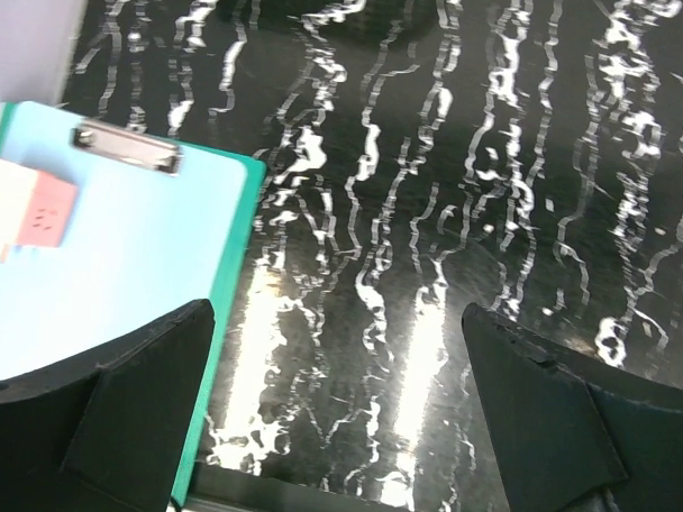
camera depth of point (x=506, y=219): 39.1 cm.
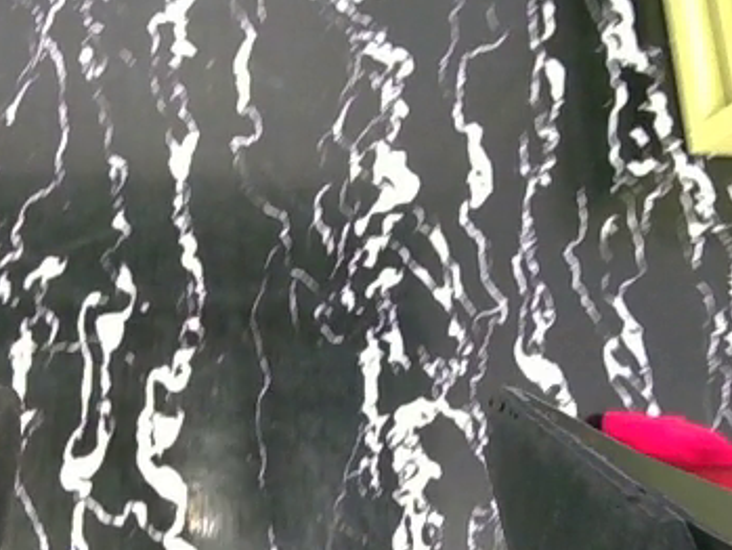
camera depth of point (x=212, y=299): 45.0 cm.
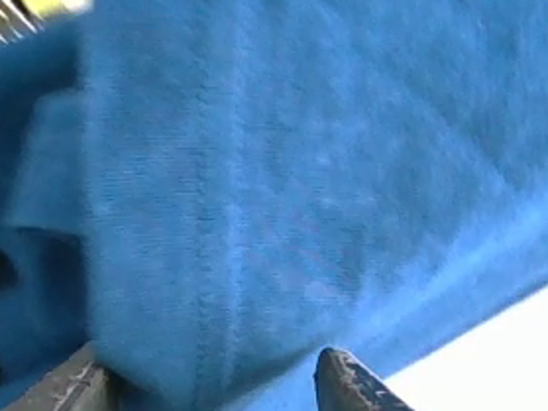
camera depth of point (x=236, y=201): 14.0 cm.
